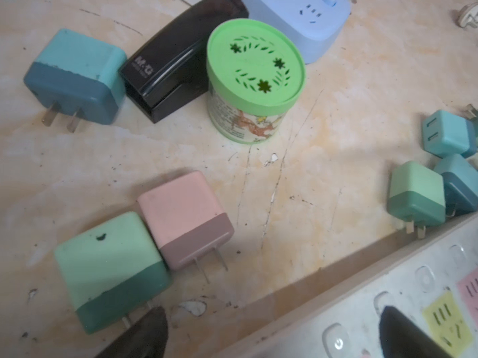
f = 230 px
Q: For 'the gripper does not have the green plug located at column 109, row 267 on its ___ side' to be inaccurate in the camera view, which word goes in the blank, left or right? Format: JSON
A: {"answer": "left"}
Q: To crop the green plug located at column 109, row 267 out of this picture while leaving the pink plug located at column 186, row 219 in, which edge, right or left, should the crop come from? Format: JSON
A: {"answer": "left"}
Q: If a left-to-right scan line sweeps across the photo, does it pass the gripper before or after the pink plug located at column 186, row 219? Format: JSON
A: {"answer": "after"}
